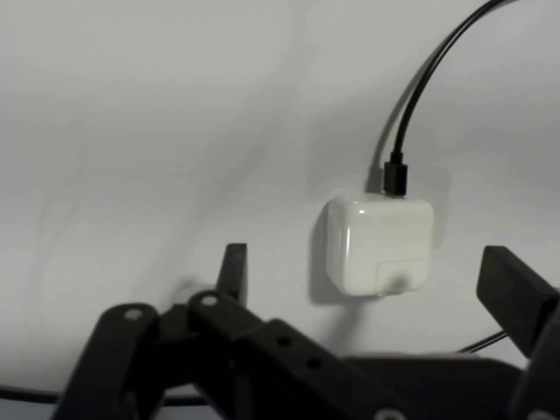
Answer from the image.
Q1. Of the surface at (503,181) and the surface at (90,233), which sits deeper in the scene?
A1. surface at (503,181)

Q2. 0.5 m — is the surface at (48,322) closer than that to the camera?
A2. Yep

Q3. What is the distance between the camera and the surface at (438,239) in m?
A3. 0.232

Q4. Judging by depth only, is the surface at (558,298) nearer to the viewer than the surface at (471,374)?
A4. Nope

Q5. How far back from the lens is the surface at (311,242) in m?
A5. 0.219

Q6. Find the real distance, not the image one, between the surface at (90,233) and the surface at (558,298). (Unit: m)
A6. 0.183

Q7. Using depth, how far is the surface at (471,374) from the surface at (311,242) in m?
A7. 0.132

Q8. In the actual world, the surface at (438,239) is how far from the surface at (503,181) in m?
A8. 0.047

